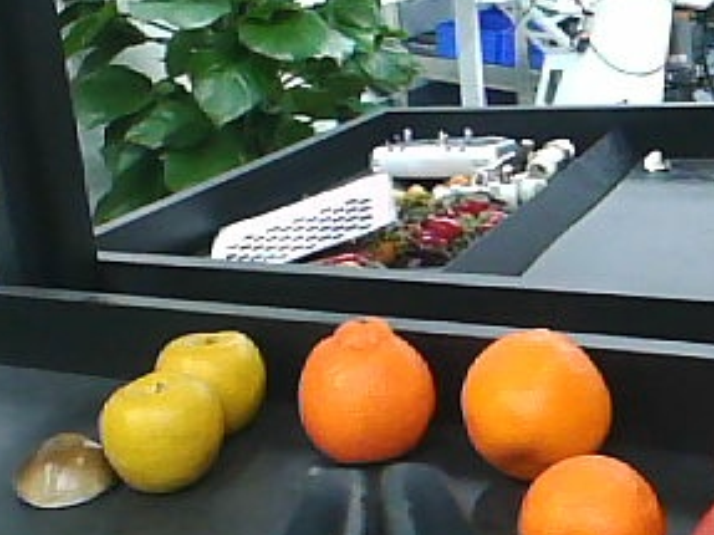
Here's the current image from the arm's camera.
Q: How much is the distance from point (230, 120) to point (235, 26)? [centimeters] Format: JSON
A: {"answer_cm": 21.6}
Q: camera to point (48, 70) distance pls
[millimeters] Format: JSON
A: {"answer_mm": 1082}
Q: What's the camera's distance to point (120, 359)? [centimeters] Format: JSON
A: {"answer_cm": 103.5}
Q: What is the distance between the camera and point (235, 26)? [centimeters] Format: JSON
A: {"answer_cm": 242.5}
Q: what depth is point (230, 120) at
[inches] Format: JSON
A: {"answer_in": 91.9}
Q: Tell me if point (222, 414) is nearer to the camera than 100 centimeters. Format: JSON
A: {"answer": true}
